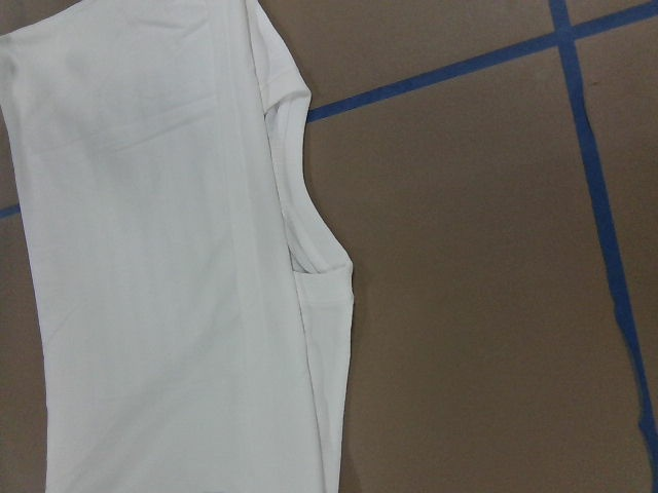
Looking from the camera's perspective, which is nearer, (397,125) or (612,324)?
(612,324)

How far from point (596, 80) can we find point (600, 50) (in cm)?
2.0

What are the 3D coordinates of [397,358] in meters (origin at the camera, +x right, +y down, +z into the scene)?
(0.049, 0.084, 0.348)

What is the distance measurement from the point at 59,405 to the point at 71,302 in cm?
10.4

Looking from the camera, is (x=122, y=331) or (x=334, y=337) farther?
(x=122, y=331)

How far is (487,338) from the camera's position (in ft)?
1.070

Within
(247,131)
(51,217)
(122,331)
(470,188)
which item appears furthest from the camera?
(51,217)

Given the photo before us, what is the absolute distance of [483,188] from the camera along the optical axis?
334mm

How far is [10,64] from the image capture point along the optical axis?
53.7 centimetres

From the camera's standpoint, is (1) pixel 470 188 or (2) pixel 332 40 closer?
(1) pixel 470 188

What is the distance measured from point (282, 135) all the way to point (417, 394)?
0.230 metres

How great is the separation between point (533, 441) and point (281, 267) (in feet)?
0.714

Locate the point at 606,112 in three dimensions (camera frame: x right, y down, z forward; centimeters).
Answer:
(18.0, -8.7, 30.9)

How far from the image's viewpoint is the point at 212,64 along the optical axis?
1.408 ft

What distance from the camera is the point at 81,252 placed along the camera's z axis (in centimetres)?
47.2

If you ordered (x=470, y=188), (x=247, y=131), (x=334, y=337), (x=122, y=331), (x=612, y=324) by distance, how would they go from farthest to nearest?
(x=122, y=331) > (x=247, y=131) > (x=334, y=337) > (x=470, y=188) > (x=612, y=324)

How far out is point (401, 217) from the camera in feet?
1.157

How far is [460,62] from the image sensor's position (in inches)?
13.63

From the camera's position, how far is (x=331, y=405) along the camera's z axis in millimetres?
361

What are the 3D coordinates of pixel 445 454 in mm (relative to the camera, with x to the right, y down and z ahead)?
(80, 146, 331)

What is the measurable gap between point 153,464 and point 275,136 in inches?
11.96

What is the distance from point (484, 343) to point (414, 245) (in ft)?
0.273

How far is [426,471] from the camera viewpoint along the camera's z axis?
33.5 centimetres
